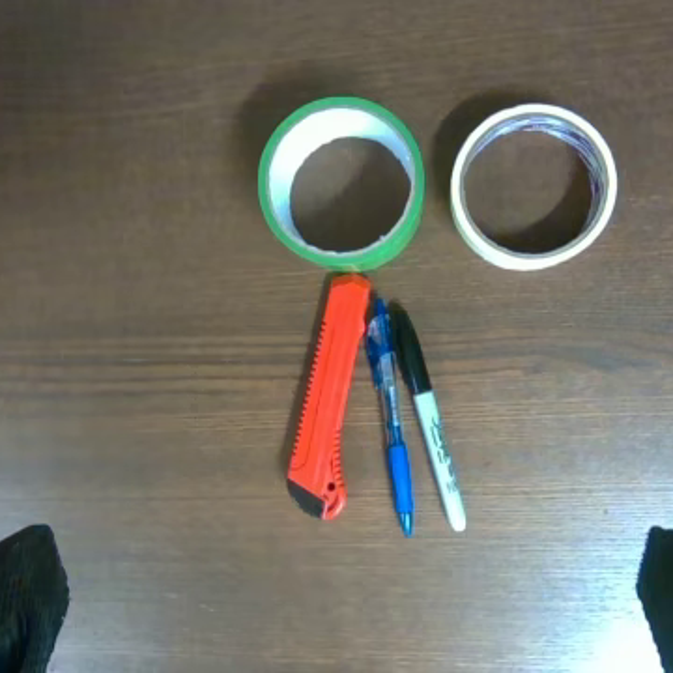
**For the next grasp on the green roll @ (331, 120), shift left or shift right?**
Left.

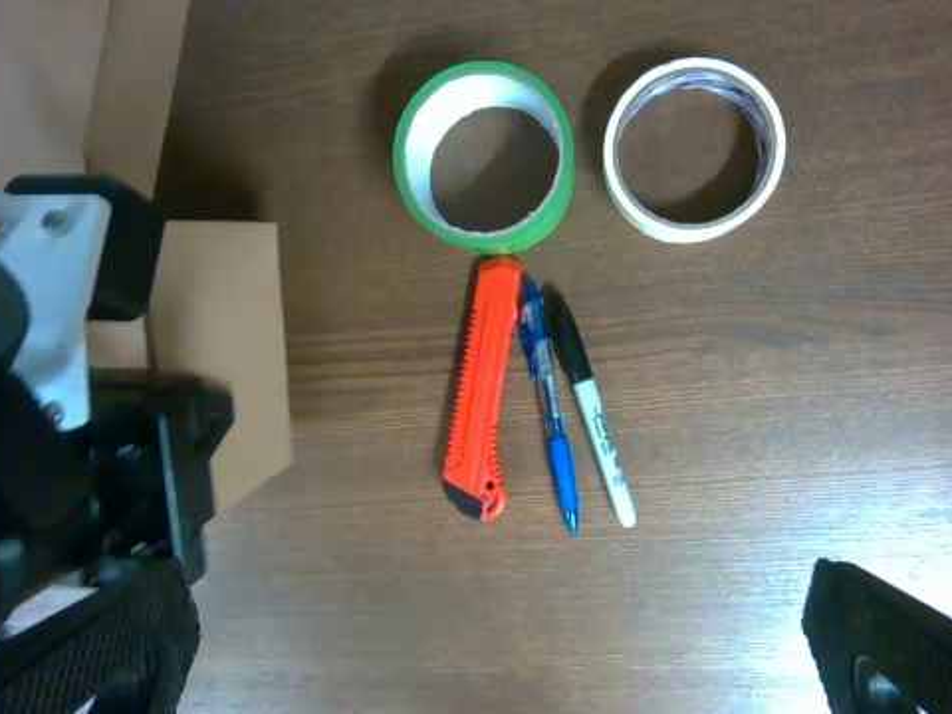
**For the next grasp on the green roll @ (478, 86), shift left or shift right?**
Left.

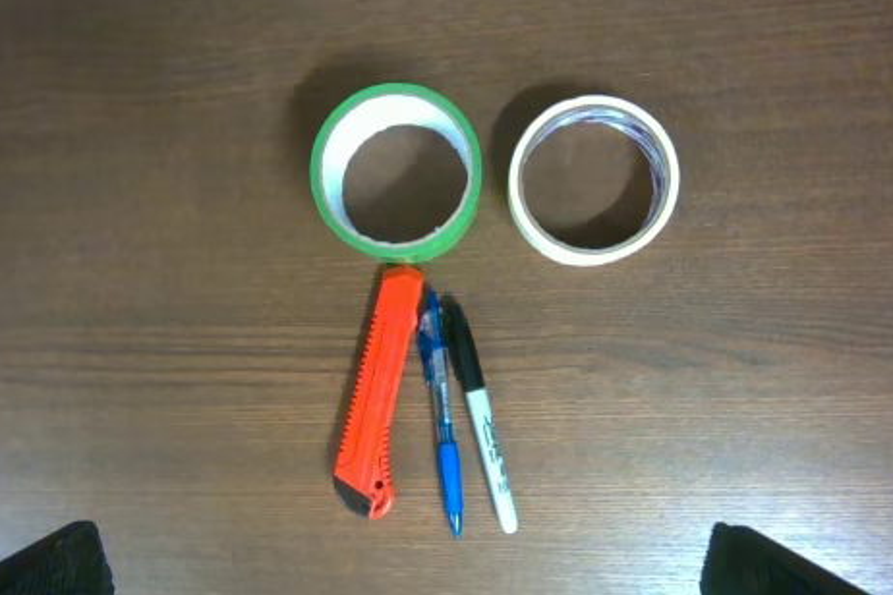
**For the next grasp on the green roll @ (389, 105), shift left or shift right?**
Left.

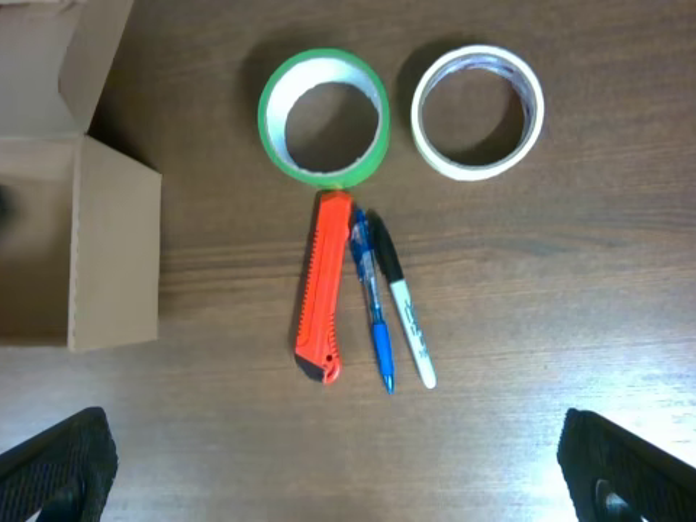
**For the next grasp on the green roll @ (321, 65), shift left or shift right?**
Left.

